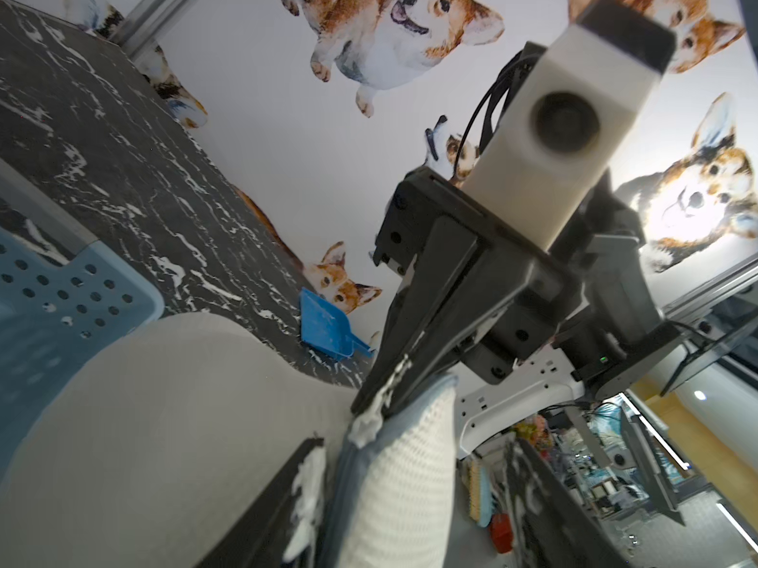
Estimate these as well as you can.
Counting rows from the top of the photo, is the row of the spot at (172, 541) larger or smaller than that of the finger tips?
Larger.
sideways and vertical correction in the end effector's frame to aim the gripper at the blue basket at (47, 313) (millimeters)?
284 mm to the left, then 50 mm down.
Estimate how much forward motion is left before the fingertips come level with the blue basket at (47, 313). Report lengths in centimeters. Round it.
14 cm forward.
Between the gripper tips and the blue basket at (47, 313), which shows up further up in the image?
The blue basket at (47, 313).
